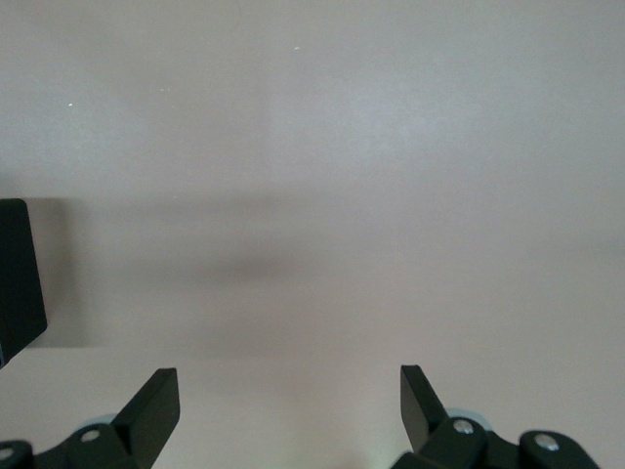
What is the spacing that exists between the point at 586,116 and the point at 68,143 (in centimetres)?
76.7

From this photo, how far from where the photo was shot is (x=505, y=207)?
0.575 metres

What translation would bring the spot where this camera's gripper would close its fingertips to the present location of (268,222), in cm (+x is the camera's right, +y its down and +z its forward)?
(-6.2, -8.1, 42.1)

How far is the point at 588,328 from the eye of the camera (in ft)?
2.020

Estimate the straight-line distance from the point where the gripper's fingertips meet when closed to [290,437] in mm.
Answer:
586

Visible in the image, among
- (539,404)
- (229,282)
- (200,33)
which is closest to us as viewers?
(200,33)

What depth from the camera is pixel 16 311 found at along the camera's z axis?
21.43 inches

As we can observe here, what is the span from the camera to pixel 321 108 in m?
0.548

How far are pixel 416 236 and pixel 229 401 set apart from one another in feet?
1.388

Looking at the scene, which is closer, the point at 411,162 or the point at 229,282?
the point at 411,162

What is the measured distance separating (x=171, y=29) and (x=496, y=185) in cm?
52.4

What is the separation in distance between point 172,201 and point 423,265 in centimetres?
40.3

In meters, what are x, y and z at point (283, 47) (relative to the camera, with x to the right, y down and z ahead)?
(-0.044, -0.266, 0.531)

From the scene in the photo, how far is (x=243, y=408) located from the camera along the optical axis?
656 mm

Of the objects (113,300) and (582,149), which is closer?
(582,149)

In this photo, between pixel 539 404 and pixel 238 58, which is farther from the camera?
pixel 539 404

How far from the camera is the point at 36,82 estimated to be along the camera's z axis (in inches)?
21.45

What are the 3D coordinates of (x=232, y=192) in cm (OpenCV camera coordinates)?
(-12.5, -6.6, 57.6)

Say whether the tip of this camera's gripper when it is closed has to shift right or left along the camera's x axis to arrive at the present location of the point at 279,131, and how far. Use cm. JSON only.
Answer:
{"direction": "left", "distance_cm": 4.1}

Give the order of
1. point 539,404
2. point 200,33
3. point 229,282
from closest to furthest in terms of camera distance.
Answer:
point 200,33 → point 229,282 → point 539,404

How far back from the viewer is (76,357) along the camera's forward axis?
2.097 ft

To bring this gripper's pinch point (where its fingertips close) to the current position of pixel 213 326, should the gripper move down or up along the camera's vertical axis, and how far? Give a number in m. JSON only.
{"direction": "down", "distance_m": 0.090}

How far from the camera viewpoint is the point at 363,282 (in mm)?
604

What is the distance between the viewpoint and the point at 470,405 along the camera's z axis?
2.131 ft

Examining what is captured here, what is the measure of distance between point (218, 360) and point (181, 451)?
20.1 cm

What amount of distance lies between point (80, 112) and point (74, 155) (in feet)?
0.212

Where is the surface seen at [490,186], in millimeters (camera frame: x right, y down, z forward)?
(266, -75, 569)
